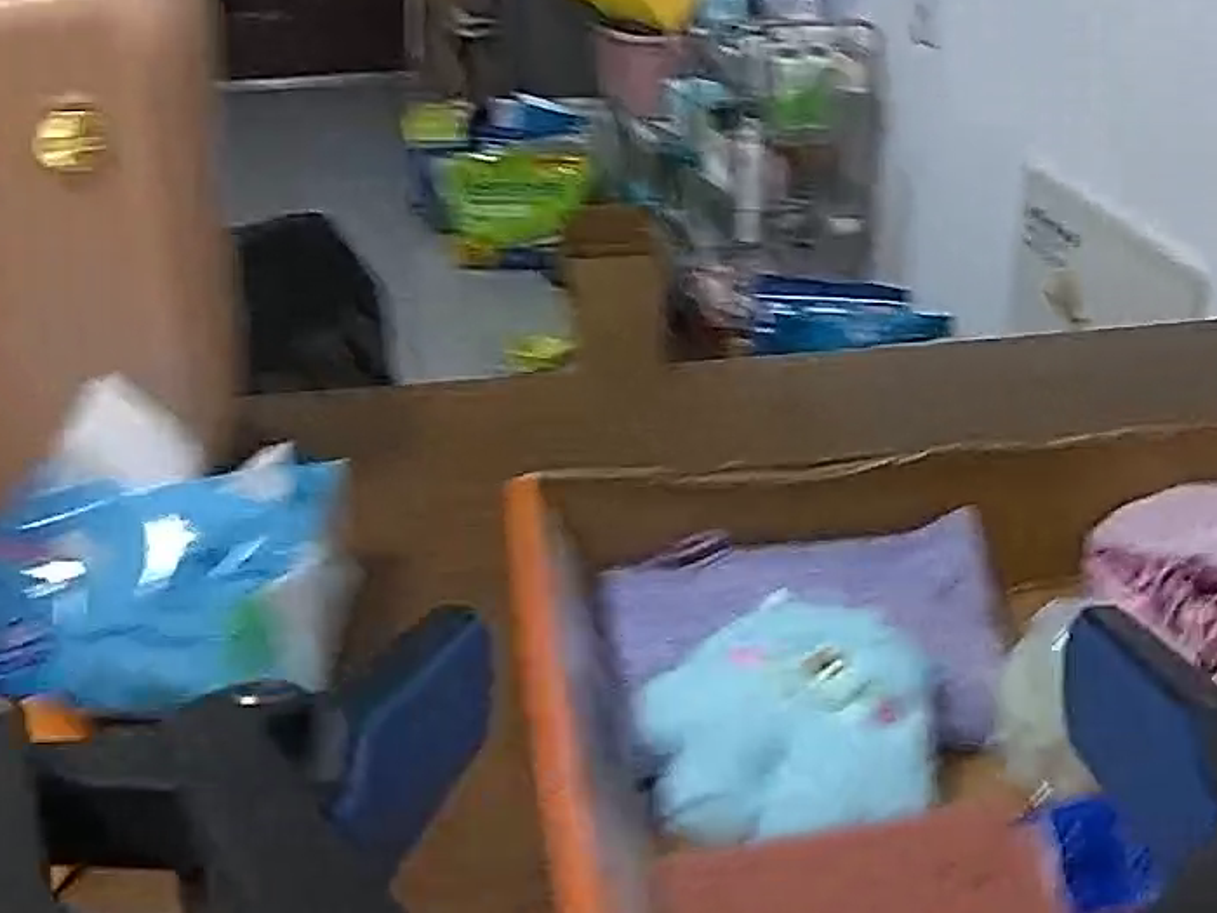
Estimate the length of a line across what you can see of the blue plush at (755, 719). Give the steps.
Physical size ≈ 9.0 cm
Opposite edges: (641, 738), (931, 692)
Apparent size = √((931 − 641)² + (738 − 692)²) = 294 px
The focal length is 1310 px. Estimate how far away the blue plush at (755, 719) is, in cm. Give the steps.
Depth = focal length × physical size / apparent size = 1310 × 9.0 / 294 = 40.1 cm
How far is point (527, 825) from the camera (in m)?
0.383
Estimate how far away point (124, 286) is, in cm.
46.5
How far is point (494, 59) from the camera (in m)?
3.303
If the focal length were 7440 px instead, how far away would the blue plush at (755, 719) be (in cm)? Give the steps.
Depth = focal length × physical size / apparent size = 7440 × 9.0 / 294 = 227.8 cm
